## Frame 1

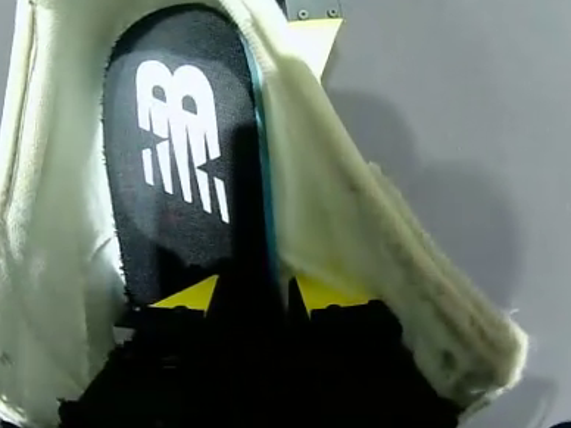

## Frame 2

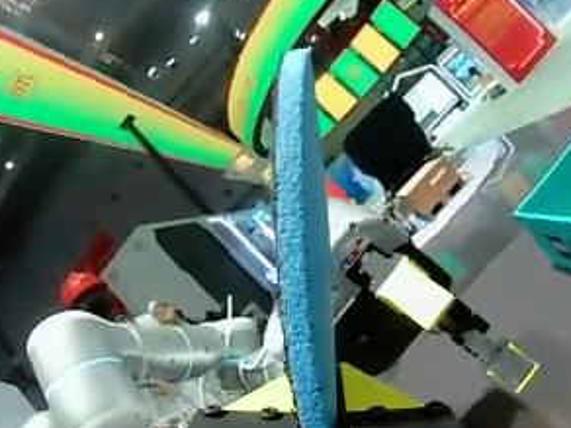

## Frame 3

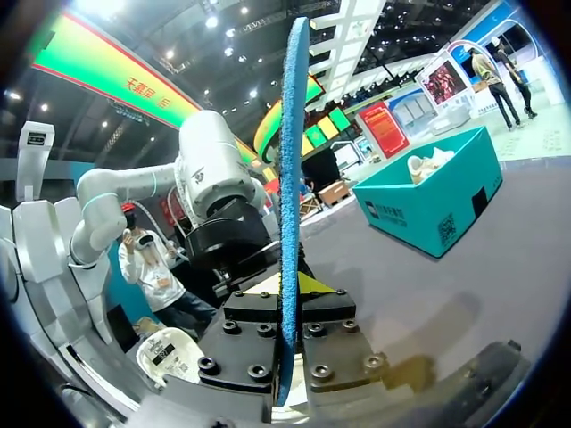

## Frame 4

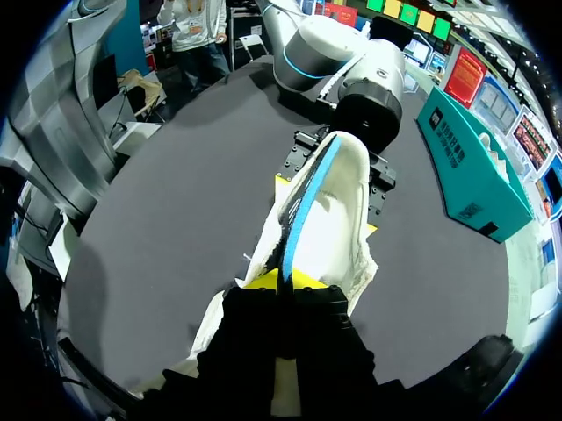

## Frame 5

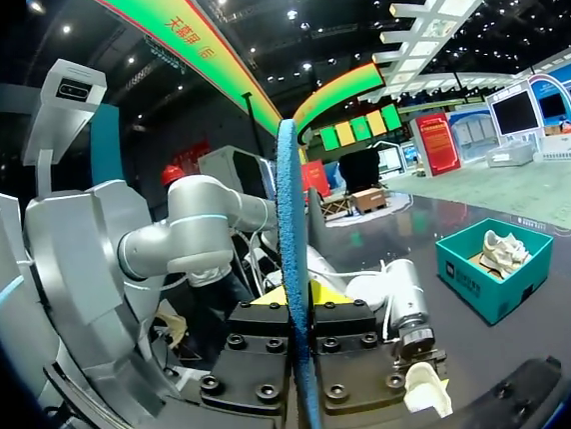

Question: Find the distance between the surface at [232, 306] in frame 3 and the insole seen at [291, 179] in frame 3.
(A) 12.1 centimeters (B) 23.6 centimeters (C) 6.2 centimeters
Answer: (C) 6.2 centimeters

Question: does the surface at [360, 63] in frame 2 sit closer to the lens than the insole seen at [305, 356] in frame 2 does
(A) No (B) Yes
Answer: (A) No

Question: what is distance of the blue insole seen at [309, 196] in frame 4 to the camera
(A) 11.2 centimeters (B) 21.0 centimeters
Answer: (A) 11.2 centimeters

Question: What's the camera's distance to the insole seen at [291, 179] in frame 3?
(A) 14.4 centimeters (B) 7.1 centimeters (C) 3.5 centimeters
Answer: (B) 7.1 centimeters

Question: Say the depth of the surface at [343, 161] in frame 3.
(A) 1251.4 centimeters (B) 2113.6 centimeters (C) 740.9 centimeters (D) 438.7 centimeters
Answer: (C) 740.9 centimeters

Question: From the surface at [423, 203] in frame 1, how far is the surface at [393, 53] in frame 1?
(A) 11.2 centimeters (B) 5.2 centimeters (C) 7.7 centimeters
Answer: (C) 7.7 centimeters

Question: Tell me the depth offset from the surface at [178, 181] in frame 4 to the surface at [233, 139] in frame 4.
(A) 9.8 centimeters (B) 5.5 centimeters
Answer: (B) 5.5 centimeters

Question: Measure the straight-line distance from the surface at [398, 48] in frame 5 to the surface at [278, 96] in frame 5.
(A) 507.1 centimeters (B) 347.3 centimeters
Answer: (A) 507.1 centimeters

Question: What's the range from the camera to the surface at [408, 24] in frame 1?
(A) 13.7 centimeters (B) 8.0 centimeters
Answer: (A) 13.7 centimeters

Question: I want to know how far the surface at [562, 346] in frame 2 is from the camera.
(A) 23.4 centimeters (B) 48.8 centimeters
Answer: (B) 48.8 centimeters

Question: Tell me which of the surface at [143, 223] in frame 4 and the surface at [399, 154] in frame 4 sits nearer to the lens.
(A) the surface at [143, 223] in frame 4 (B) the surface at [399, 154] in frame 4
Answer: (A) the surface at [143, 223] in frame 4

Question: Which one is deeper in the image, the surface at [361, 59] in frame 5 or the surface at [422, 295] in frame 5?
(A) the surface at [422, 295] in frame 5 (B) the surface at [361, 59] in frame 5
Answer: (B) the surface at [361, 59] in frame 5

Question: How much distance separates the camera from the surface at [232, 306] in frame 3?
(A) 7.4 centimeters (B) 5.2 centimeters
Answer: (A) 7.4 centimeters

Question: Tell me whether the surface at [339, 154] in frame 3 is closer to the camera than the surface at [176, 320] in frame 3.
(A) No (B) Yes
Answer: (A) No

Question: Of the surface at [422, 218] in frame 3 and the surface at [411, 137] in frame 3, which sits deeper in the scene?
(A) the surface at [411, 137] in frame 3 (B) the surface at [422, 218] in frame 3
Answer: (A) the surface at [411, 137] in frame 3

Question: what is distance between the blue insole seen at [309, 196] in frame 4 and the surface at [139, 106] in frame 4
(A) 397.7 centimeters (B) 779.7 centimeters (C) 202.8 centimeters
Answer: (C) 202.8 centimeters

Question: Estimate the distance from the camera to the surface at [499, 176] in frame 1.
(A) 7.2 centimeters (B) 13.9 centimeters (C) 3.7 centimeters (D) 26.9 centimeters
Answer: (B) 13.9 centimeters

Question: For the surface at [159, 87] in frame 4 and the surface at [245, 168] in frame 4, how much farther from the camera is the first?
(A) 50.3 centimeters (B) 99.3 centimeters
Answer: (B) 99.3 centimeters

